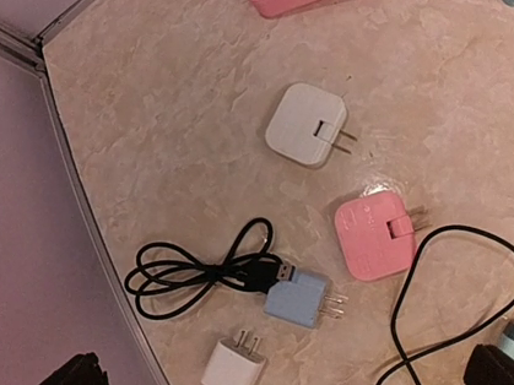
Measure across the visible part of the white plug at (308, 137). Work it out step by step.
Physical size ≈ 6.5 cm
Edge pixels: (298, 162), (328, 92)
Size in pixels = sqrt((328 - 298)^2 + (162 - 92)^2) = 76 px
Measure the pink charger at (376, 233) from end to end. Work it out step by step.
Physical size ≈ 6.5 cm
Edge pixels: (365, 196), (388, 274)
Size in pixels = sqrt((388 - 365)^2 + (274 - 196)^2) = 81 px
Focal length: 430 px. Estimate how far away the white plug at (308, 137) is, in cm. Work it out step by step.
Depth = focal length * physical size / size in pixels = 430 * 6.5 / 76 = 36.8 cm
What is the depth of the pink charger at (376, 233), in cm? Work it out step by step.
Depth = focal length * physical size / size in pixels = 430 * 6.5 / 81 = 34.5 cm
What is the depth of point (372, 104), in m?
0.37
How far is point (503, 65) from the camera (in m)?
0.34
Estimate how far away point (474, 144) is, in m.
0.33
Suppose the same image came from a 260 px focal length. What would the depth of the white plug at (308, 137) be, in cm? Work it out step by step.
Depth = focal length * physical size / size in pixels = 260 * 6.5 / 76 = 22.2 cm
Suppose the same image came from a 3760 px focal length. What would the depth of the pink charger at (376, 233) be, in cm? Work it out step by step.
Depth = focal length * physical size / size in pixels = 3760 * 6.5 / 81 = 301.7 cm
